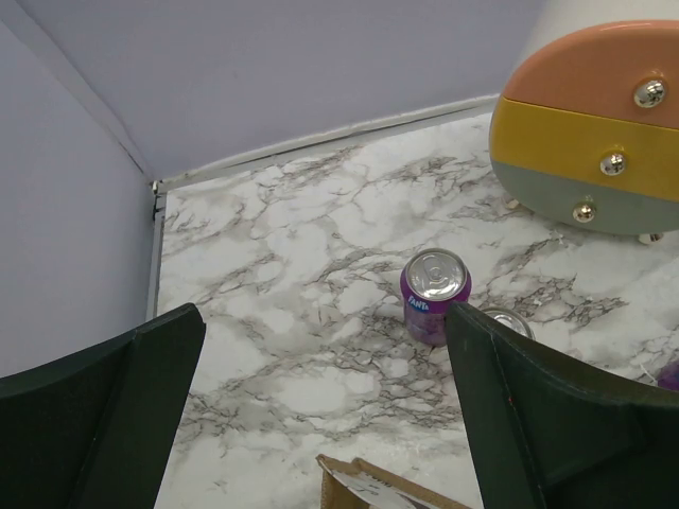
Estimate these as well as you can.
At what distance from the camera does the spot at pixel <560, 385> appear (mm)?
75 millimetres.

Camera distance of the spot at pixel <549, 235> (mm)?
499 millimetres.

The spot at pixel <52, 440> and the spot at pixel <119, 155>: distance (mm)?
642 millimetres.

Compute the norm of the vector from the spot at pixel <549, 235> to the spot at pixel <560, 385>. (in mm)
475 millimetres.

